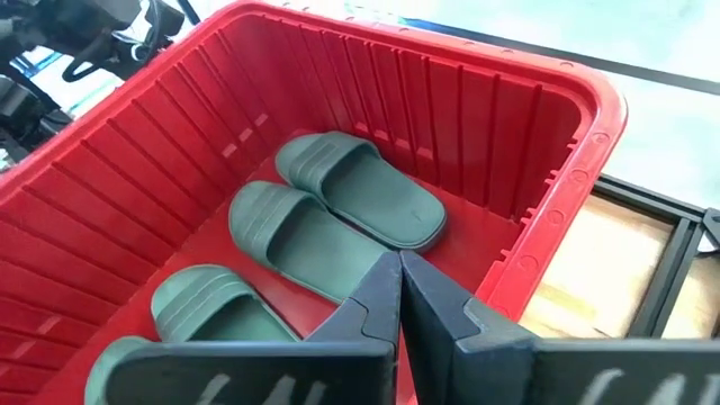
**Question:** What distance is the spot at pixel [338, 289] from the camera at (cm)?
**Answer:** 39.7 centimetres

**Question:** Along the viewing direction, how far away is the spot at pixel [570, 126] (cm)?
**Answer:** 26.8 centimetres

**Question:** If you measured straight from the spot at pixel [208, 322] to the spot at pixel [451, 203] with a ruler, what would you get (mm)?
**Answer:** 302 millimetres

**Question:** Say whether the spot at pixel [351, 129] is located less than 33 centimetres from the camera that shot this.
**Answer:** no

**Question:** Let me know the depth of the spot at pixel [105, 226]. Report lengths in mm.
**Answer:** 410 millimetres

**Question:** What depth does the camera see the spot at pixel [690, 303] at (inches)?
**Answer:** 13.3 inches

